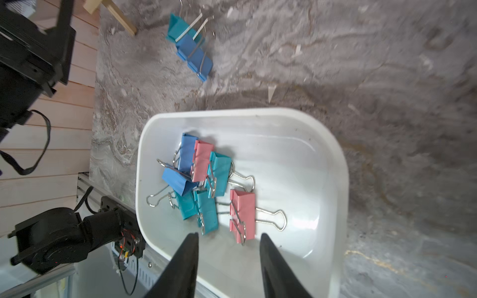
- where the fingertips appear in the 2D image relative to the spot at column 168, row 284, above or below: above
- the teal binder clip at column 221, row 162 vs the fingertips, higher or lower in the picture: higher
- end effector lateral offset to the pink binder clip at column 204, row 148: left by 36 millimetres
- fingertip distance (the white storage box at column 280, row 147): 125 millimetres
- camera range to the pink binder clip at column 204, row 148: 229 millimetres
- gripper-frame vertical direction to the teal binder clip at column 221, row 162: down
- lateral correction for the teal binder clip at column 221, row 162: left
